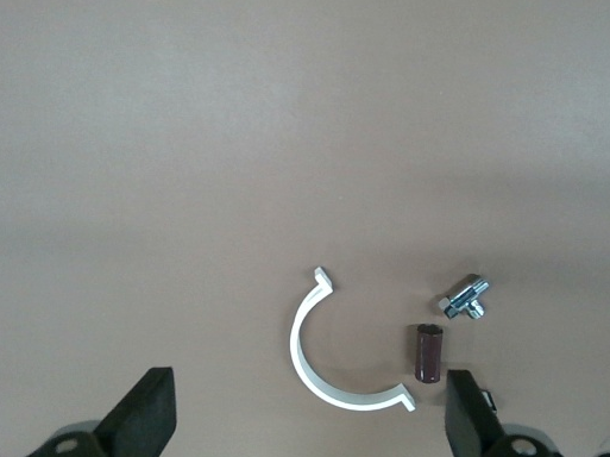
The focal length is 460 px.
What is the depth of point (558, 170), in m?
0.50
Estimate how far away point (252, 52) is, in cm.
48.8
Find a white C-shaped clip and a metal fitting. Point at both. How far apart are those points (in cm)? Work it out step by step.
White C-shaped clip: at (357, 401), depth ~ 54.6 cm
Metal fitting: at (463, 300), depth ~ 51.4 cm
Offset across the image ~ 17.2 cm
Depth offset = 54.6 - 51.4 = 3.2 cm
Distance = sqrt(offset across the image**2 + depth offset**2) = sqrt(17.2**2 + 3.2**2) = 17.5 cm
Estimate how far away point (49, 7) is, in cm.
48.6
